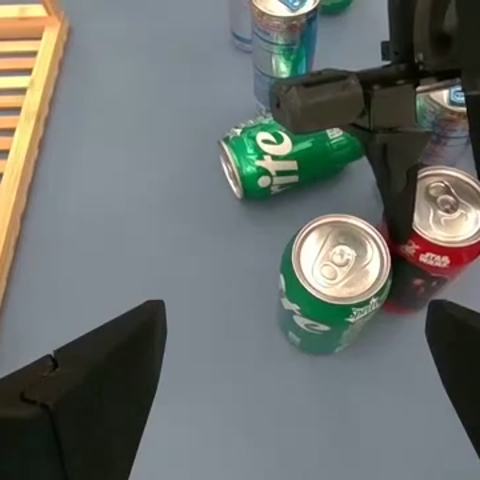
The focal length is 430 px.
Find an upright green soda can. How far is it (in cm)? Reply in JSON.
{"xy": [334, 288], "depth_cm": 24.1}
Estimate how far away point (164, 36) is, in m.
0.489
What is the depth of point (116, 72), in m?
0.467
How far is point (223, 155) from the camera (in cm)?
37.4
